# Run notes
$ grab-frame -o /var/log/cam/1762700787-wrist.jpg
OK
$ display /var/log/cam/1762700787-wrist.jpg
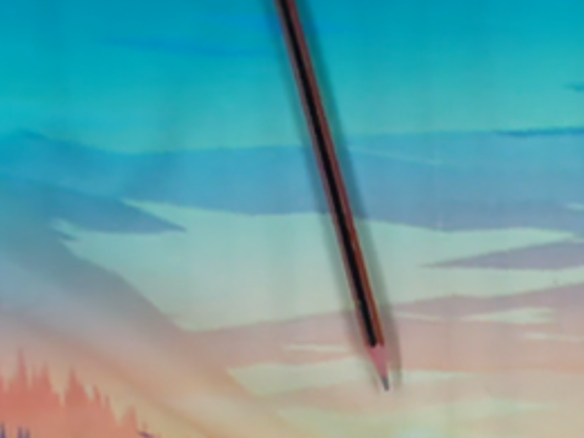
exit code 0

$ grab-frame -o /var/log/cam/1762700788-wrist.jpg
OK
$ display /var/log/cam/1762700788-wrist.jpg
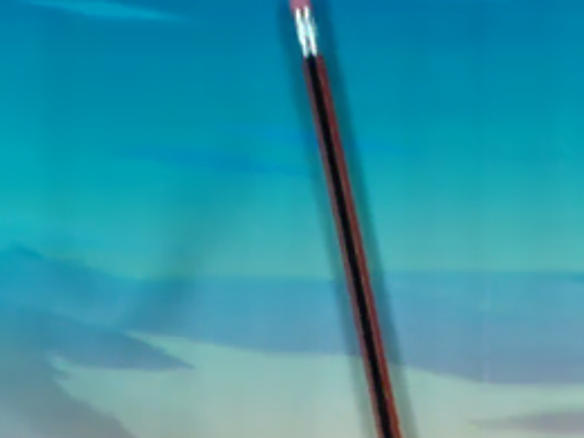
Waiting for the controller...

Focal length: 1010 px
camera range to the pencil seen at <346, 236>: 0.334 meters
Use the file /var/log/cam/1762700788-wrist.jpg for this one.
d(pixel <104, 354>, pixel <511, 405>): 0.135 meters
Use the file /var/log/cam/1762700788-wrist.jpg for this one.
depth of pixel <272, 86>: 0.337 meters
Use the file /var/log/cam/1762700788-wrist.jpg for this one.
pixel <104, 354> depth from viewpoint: 0.346 meters
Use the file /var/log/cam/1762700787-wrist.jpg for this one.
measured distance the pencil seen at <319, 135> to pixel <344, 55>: 0.032 meters
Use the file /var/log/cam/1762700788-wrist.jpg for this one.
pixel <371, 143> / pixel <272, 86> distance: 0.038 meters
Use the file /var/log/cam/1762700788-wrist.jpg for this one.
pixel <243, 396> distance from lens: 0.340 meters
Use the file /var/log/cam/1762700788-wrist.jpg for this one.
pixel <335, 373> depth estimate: 0.335 meters
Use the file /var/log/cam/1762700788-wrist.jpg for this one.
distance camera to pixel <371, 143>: 0.333 meters
